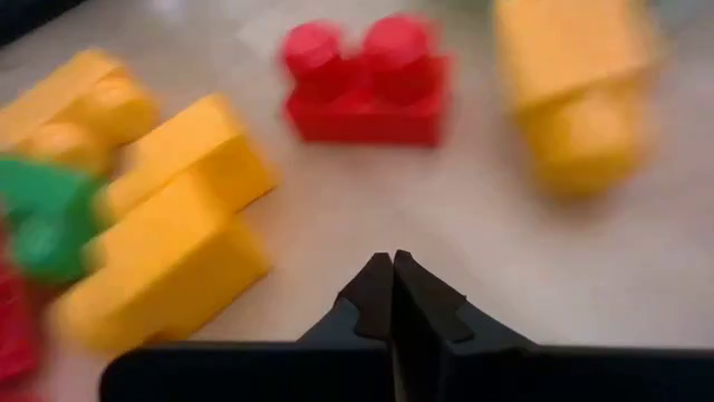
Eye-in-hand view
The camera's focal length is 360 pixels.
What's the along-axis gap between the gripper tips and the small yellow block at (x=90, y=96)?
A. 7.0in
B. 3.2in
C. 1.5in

B.

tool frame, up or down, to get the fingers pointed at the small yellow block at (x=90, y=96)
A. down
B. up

B.

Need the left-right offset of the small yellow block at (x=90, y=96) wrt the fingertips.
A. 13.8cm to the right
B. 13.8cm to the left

B.

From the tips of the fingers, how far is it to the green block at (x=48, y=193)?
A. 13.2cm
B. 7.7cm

A.

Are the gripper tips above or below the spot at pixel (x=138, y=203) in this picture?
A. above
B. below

B.

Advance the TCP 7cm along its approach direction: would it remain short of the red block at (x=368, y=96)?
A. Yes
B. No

B.

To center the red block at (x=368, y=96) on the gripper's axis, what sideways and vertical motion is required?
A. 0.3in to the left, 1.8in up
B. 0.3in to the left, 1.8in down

A.

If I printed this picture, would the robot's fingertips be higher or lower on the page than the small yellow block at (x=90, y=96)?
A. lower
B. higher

A.

